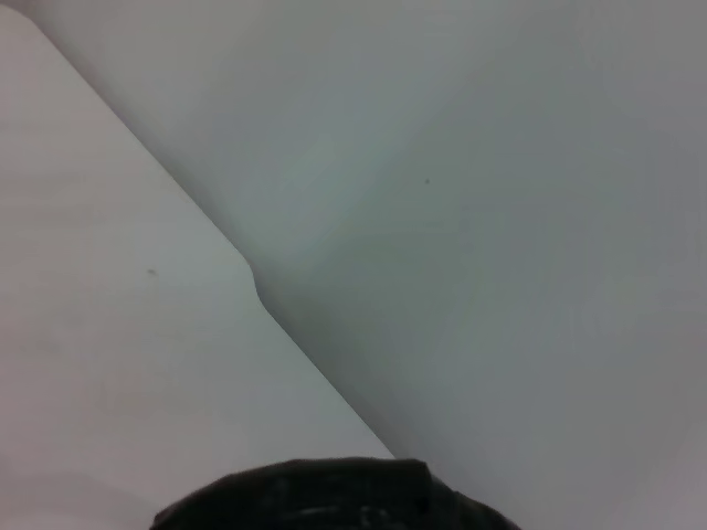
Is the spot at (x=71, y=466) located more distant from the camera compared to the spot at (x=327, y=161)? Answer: no
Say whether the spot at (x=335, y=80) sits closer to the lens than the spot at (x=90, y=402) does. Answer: no
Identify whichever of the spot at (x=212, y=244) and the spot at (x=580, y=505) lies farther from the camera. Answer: the spot at (x=212, y=244)
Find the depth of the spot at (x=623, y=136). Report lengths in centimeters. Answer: about 40.0 cm
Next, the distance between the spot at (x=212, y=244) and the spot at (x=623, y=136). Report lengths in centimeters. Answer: about 32.9 cm
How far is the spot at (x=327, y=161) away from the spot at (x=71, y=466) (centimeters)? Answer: about 28.8 cm
